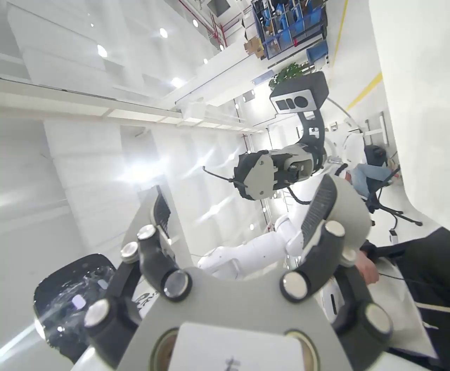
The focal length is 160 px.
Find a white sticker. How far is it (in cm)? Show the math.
Position in the image: (202, 347)
Endpoints: (174, 346), (301, 346)
Size in pixels = 301 - 174 = 127 px
True size ≈ 3.7 cm
Distance from the camera = focal length · true size / size in pixels = 160 · 3.7 / 127 = 4.7 cm
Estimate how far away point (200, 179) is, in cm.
584.1
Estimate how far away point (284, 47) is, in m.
4.206
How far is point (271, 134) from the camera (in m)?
7.545
